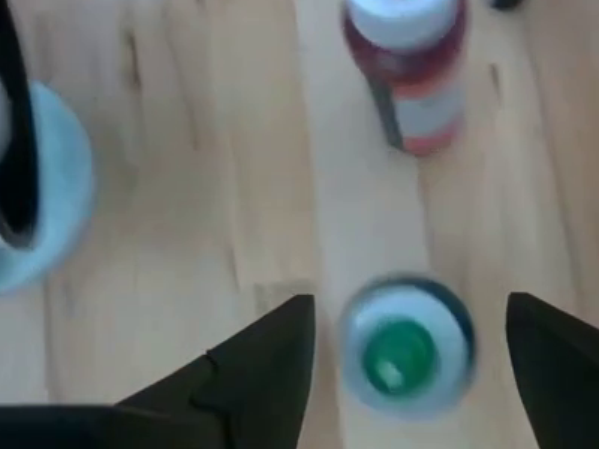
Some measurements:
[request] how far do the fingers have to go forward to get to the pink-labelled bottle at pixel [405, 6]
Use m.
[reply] 0.024
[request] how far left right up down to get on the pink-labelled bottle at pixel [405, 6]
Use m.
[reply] 0.003 to the left, 0.066 up
